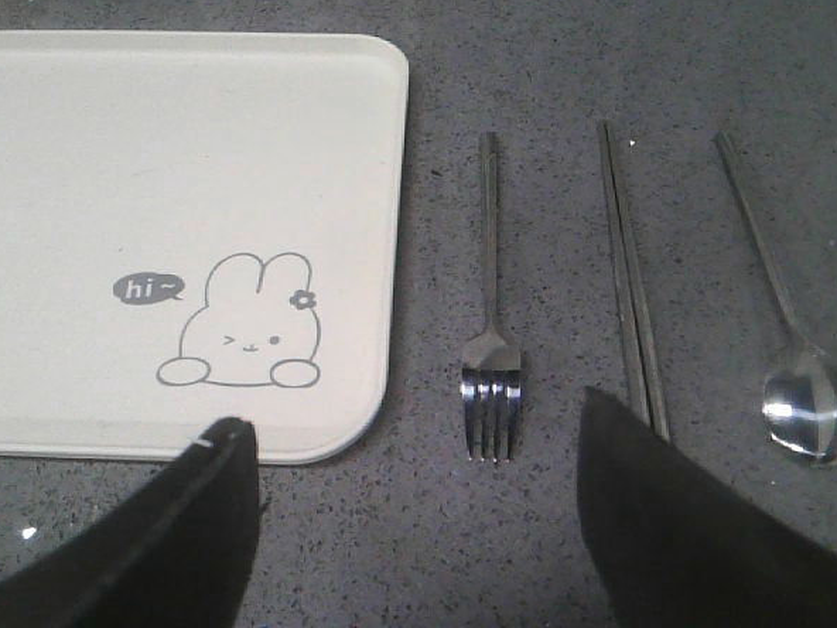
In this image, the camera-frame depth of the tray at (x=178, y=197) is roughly 35.0 cm.
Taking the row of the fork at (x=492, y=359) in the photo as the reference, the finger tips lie below it.
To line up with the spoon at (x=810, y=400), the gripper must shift right.
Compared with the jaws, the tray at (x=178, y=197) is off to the left.
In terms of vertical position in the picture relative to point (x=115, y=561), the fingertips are further up.
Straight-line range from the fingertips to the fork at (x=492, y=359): 17.1 cm.
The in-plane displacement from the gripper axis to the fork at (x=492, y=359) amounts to 3.0 cm to the right and 6.3 cm down.
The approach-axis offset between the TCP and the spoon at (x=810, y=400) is 14.2 cm.
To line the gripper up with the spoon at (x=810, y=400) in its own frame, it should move 15.3 cm to the right and 7.2 cm down.
